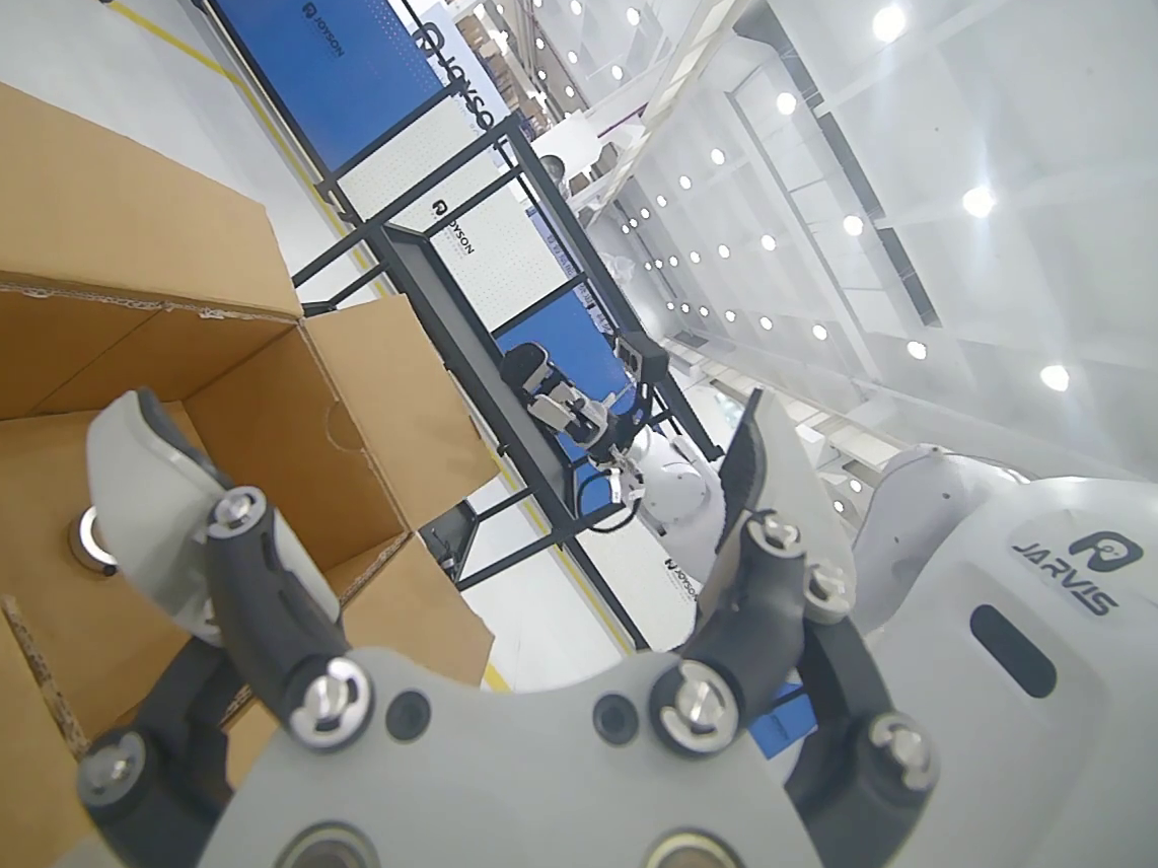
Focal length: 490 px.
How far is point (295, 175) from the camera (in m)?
2.811
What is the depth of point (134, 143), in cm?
32.3
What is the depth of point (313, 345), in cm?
46.1
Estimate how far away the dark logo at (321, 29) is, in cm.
297.8
